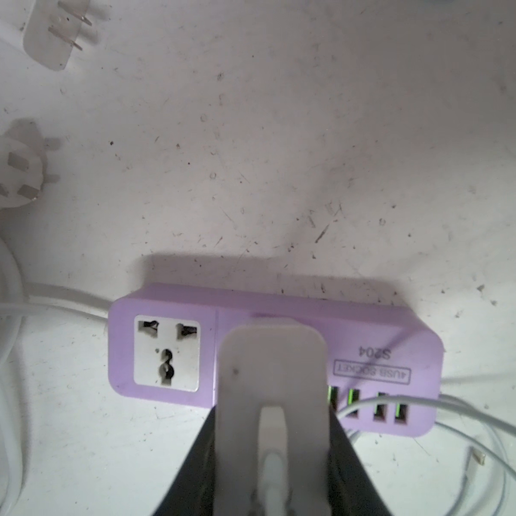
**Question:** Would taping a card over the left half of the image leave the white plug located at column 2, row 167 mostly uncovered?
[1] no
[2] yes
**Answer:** [1]

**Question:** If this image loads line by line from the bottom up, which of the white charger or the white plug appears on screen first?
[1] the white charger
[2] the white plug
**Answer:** [2]

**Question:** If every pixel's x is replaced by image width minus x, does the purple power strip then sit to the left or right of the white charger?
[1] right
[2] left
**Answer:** [2]

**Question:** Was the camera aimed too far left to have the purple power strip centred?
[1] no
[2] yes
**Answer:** [2]

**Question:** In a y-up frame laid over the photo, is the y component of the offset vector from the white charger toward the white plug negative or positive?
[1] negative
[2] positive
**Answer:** [1]

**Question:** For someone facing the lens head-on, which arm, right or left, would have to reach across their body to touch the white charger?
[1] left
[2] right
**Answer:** [1]

